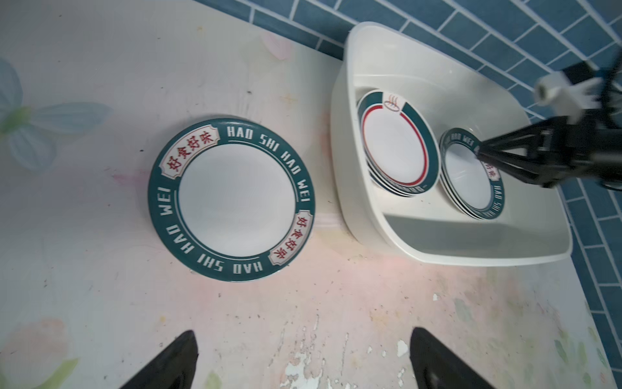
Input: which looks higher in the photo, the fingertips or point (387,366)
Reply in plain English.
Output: The fingertips are higher in the photo.
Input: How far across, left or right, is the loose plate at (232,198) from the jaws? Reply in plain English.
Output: 3.2 inches to the left, approximately.
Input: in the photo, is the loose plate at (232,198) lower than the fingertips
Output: No.
